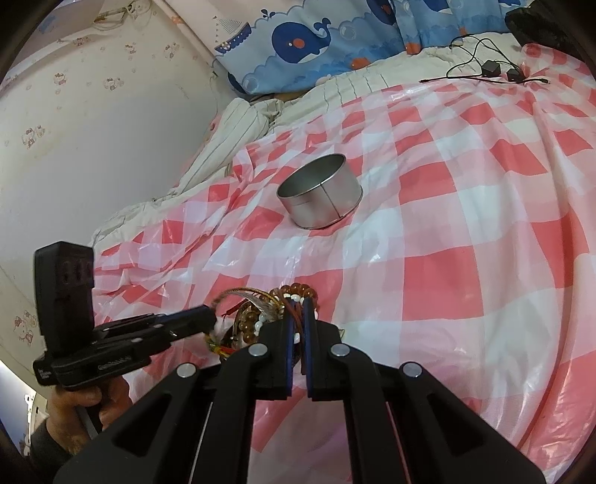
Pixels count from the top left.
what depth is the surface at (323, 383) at The camera is 0.067m from the surface at (323, 383).
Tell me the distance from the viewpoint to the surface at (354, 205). 0.256m, roughly.
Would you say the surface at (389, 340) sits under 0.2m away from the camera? Yes
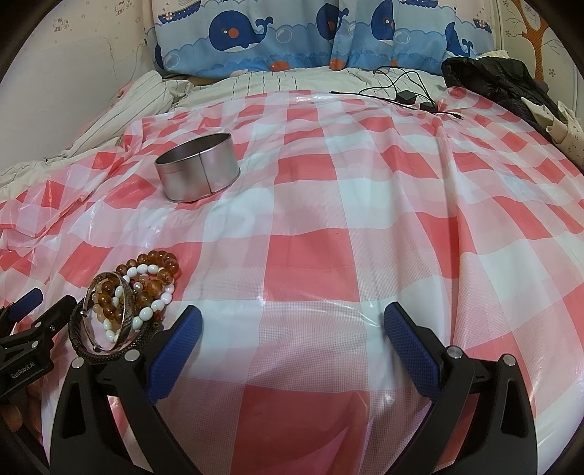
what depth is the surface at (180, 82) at The camera is 0.691m from the surface at (180, 82).
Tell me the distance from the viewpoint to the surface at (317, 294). 0.128m, roughly.
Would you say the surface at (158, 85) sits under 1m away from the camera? Yes
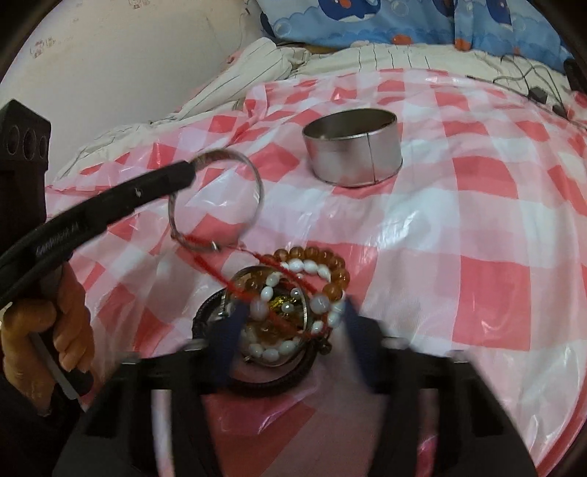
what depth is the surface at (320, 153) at The camera is 0.194m from the surface at (320, 153).
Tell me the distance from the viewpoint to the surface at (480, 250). 0.107m, roughly.
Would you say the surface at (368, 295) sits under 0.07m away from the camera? No
